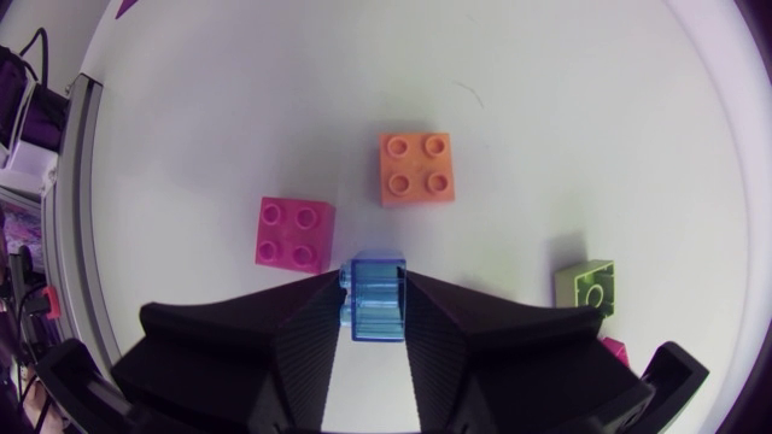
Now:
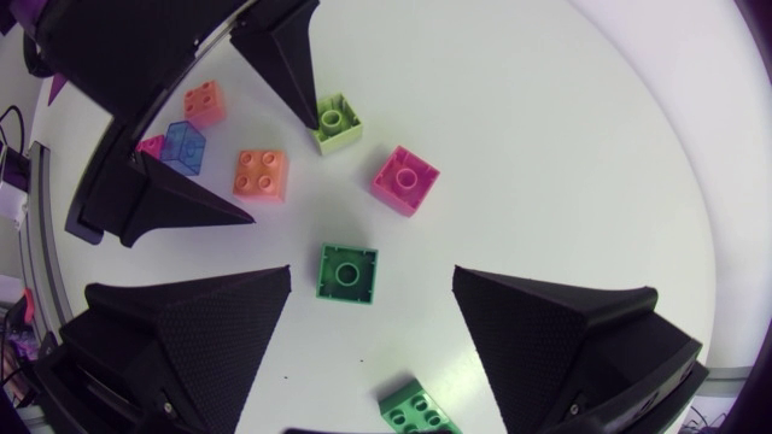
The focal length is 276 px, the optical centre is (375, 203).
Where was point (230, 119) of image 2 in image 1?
[452, 214]
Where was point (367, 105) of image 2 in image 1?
[608, 259]
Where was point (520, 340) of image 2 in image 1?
on the gripper
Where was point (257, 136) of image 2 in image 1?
[489, 265]
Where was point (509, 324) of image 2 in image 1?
on the gripper
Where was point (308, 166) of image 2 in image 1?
hidden
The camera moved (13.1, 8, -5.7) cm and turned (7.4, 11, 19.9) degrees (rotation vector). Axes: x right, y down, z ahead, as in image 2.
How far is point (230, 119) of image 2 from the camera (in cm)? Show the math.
Match in image 1: (452, 214)
Lens distortion: too large to triangulate
Depth by eye ≈ 19.1 cm
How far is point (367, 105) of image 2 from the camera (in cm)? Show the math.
Match in image 1: (608, 259)
Lens distortion: too large to triangulate
Depth by eye ≈ 20.2 cm
